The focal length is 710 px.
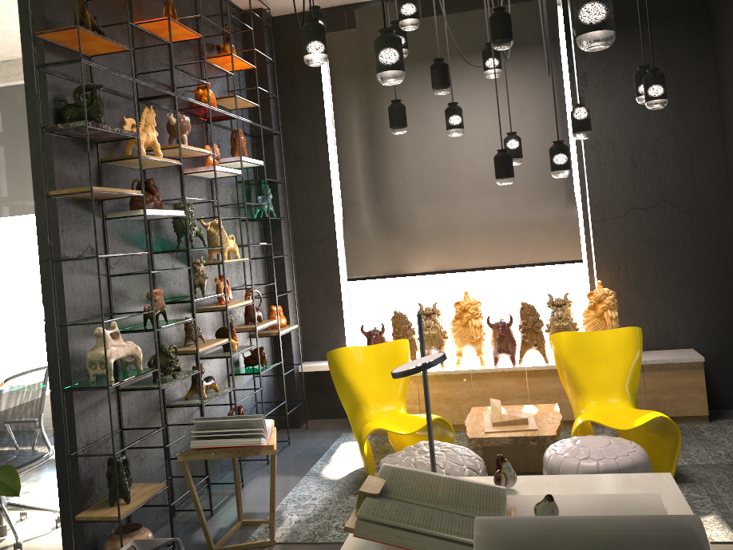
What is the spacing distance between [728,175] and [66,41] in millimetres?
4990

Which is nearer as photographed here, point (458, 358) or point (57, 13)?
point (57, 13)

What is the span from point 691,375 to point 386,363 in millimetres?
2395

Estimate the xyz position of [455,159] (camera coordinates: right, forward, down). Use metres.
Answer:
(0.82, 6.46, -1.07)

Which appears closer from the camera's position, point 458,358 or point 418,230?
point 458,358

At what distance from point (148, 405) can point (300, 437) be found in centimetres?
211

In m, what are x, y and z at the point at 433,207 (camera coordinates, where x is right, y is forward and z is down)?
(0.62, 6.53, -0.63)

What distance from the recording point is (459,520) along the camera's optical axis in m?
1.90

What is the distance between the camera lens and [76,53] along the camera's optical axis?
3988 mm

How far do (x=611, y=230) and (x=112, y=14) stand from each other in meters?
4.22

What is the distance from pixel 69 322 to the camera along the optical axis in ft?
12.5

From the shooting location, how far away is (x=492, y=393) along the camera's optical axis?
5.93 m

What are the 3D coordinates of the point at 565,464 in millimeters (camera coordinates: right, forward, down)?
(1106, 3984, 1051)

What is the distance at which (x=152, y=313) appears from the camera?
412cm

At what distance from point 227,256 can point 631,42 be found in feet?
12.6

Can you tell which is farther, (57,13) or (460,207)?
(460,207)

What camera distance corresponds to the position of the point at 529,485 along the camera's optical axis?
240 centimetres

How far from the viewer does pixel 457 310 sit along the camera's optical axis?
5.86 meters

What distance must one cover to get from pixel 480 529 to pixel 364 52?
5.61 m

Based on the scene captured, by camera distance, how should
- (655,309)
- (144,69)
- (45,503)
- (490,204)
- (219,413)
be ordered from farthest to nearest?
(490,204) > (655,309) > (219,413) > (144,69) > (45,503)

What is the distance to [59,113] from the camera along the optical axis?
382cm

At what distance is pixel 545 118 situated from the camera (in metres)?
6.26

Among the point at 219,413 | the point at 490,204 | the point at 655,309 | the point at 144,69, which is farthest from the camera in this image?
the point at 490,204
